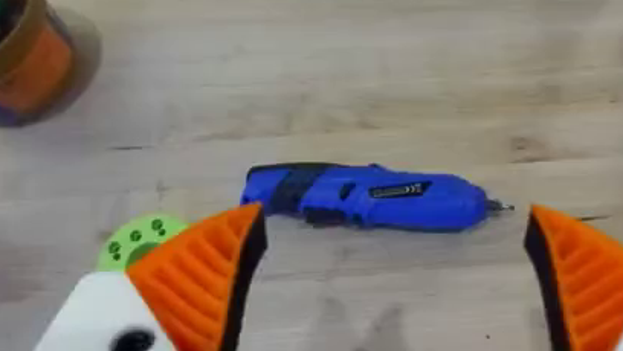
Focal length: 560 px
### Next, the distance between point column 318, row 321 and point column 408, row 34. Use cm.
29.7 centimeters

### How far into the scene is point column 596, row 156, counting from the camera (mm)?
485 millimeters

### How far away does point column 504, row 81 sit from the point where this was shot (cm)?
52.7 centimeters

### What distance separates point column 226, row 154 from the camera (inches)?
21.1 inches

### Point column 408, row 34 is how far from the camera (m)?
0.562 meters

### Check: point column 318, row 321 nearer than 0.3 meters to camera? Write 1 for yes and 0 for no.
0

